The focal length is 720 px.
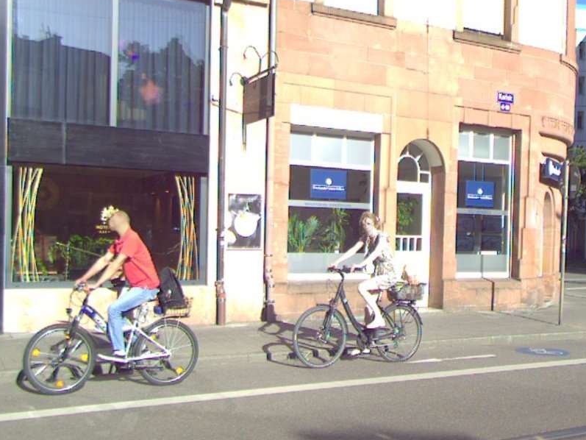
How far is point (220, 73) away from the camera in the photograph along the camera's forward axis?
11300 millimetres

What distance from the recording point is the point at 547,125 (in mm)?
14768

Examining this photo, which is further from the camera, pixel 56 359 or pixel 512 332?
pixel 512 332

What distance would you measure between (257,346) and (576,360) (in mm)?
3939

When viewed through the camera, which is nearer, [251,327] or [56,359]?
[56,359]

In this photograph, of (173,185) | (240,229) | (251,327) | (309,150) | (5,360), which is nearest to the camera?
(5,360)

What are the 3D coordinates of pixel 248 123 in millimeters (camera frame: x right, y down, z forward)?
(-695, -1477, 11621)

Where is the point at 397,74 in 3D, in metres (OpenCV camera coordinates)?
(1.90, -2.50, 13.00)

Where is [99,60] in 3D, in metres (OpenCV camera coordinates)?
(-2.86, -2.28, 11.07)

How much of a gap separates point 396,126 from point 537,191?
4.03 m

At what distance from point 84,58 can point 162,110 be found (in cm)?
131

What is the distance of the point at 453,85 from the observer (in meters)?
13.5

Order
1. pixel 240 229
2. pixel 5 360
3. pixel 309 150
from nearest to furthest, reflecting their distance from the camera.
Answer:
pixel 5 360 < pixel 240 229 < pixel 309 150

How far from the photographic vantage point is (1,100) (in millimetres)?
10160

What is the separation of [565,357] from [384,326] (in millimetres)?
2286

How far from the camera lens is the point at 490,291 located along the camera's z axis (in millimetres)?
13962

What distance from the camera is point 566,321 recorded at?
11.9m

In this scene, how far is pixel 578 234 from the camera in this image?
5966 centimetres

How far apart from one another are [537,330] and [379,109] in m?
4.55

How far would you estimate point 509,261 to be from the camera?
47.3 ft

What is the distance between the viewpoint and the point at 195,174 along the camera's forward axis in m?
11.4

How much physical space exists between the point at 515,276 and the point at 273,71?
631cm

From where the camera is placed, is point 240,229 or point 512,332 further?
point 240,229
